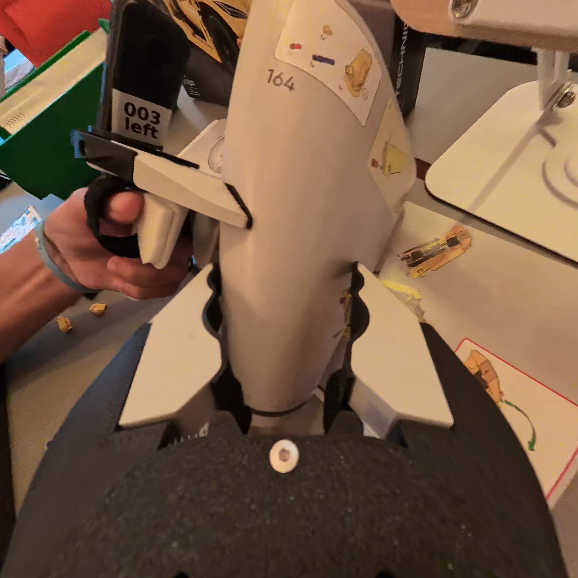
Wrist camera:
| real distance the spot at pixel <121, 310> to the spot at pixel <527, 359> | 38.0cm |
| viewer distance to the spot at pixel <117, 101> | 16.9cm |
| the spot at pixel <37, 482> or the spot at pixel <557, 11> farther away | the spot at pixel <557, 11> |
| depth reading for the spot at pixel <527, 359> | 16.1cm |
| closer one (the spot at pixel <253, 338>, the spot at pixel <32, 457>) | the spot at pixel <253, 338> |
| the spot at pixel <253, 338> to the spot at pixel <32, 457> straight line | 30.2cm |
